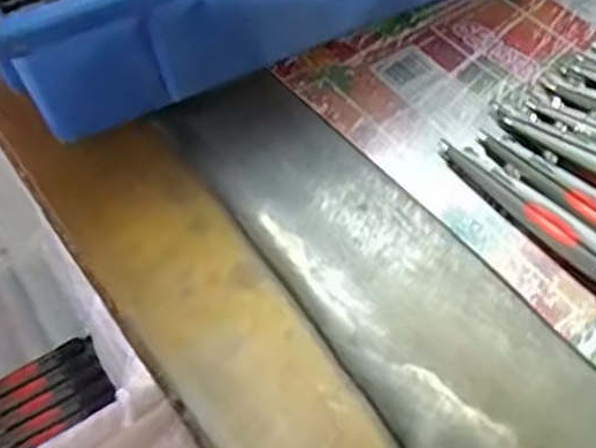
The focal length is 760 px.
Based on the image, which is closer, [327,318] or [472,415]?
[472,415]

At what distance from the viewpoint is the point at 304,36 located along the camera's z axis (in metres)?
0.37

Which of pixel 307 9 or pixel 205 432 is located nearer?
pixel 205 432

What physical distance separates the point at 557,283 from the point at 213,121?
0.17 meters

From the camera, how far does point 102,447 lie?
0.41 meters

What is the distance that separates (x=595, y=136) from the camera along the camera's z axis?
0.31 meters

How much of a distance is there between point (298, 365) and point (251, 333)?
23mm

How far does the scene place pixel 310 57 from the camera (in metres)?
0.38

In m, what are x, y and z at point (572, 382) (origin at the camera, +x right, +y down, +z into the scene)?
(0.094, 0.055, 0.261)

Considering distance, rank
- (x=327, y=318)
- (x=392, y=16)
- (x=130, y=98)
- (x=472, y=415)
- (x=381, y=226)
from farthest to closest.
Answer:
1. (x=392, y=16)
2. (x=130, y=98)
3. (x=381, y=226)
4. (x=327, y=318)
5. (x=472, y=415)

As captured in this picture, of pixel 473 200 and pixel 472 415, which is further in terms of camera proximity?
pixel 473 200

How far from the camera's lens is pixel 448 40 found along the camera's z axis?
1.241ft

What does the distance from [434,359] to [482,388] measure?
0.062 feet

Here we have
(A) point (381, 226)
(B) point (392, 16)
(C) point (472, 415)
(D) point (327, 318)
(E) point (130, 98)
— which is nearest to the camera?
(C) point (472, 415)

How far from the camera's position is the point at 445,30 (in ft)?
1.26

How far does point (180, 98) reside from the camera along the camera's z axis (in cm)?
35.7

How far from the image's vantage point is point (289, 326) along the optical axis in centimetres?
28.6

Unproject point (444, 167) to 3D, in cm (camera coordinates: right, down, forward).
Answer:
(6.4, -2.4, 32.7)

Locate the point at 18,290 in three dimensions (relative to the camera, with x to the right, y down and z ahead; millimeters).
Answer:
(-238, 55, 714)

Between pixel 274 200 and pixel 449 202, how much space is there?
0.07 meters

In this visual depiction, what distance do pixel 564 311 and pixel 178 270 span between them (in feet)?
0.49

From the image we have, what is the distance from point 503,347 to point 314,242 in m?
0.08

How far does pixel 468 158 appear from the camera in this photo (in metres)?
0.32
